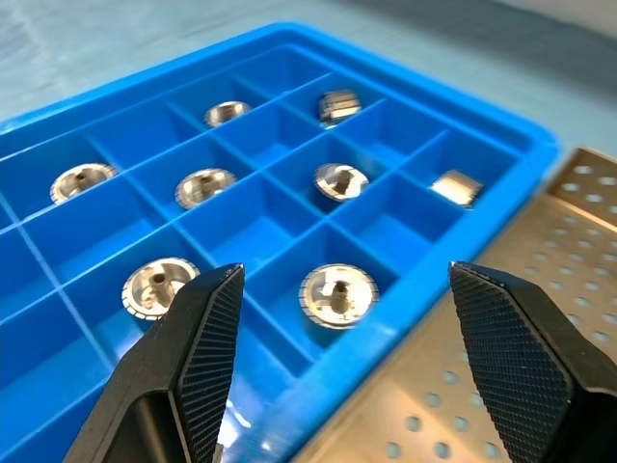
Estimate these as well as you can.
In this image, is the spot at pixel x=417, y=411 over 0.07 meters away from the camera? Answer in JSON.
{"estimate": true}
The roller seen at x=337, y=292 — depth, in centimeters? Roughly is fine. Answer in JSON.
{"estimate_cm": 18}
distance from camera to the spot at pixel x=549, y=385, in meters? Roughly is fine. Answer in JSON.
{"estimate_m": 0.06}
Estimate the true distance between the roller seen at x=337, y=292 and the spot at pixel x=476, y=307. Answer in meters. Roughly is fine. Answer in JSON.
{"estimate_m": 0.09}
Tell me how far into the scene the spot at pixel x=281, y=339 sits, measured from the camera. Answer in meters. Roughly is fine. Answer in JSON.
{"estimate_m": 0.16}
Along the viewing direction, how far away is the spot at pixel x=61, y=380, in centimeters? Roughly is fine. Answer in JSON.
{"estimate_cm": 17}
